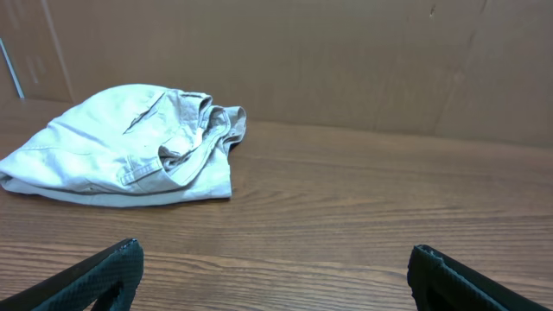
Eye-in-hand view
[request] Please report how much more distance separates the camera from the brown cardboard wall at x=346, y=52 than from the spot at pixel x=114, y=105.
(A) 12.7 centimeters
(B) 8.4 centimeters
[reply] B
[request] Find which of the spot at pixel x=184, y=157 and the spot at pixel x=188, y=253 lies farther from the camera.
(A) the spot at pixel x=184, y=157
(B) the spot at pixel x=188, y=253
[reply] A
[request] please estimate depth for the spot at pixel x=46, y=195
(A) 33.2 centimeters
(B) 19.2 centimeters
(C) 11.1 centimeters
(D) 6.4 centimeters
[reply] A
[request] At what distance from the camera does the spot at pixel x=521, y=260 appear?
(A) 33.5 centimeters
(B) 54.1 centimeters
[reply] A
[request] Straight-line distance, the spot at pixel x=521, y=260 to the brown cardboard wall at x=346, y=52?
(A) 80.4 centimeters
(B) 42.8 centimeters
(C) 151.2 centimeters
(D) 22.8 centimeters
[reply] B
